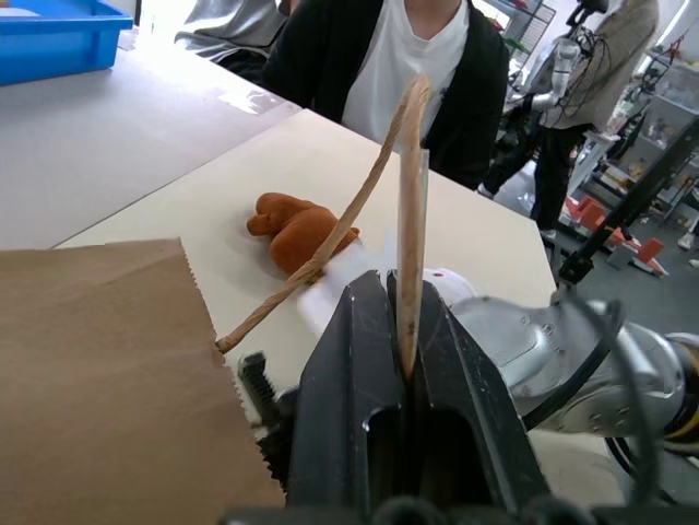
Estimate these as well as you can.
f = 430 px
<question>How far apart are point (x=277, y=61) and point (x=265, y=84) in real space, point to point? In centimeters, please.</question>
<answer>About 6.0 centimetres.</answer>
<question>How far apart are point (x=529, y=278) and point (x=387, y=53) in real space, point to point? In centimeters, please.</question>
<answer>About 56.6 centimetres.</answer>
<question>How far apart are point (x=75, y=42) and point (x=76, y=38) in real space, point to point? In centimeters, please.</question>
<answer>About 0.4 centimetres.</answer>
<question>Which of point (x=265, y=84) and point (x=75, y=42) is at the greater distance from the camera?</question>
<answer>I think point (x=265, y=84).</answer>
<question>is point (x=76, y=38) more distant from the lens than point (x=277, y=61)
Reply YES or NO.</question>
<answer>NO</answer>
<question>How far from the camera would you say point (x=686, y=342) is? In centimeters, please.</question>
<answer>24.6 centimetres or so.</answer>
